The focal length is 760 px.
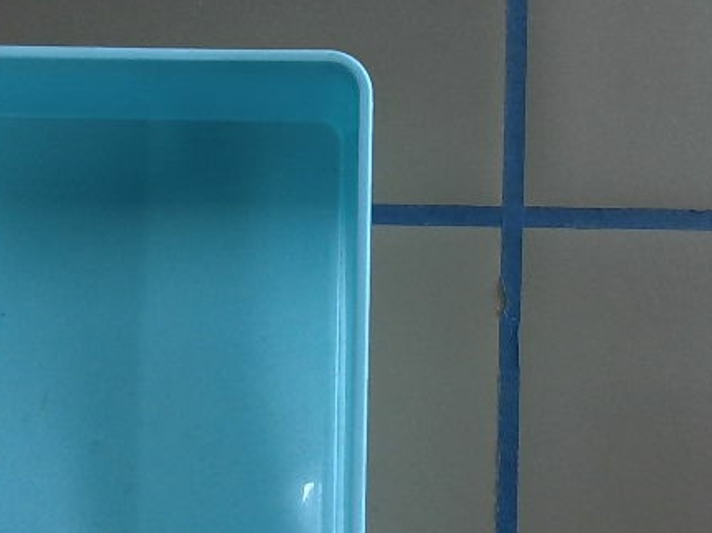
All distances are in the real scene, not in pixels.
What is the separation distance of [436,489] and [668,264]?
0.509 feet

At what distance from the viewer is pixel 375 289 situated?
0.366 metres

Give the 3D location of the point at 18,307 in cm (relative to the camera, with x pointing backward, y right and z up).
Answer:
(-36.6, -15.8, -1.9)

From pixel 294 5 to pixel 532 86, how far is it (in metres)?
0.121

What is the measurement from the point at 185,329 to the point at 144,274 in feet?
0.106

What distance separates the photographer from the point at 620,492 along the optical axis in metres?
0.371

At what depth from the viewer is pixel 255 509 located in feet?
1.213

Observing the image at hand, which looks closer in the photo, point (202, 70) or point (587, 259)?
point (202, 70)

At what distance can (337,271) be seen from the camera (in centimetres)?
36.5

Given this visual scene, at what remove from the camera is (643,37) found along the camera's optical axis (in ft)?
1.184

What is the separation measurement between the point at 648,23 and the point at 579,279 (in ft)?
0.423

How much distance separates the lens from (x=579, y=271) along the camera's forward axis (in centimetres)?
36.6

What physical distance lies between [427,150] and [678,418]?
0.177 meters

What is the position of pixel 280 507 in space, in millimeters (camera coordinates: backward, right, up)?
(-370, -36, -114)

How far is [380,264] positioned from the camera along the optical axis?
36.6cm

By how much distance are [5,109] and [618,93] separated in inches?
11.37

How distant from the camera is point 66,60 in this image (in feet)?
0.859

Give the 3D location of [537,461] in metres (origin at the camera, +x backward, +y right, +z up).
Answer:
(-0.370, 0.087, -0.093)

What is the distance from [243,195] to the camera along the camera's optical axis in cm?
36.3
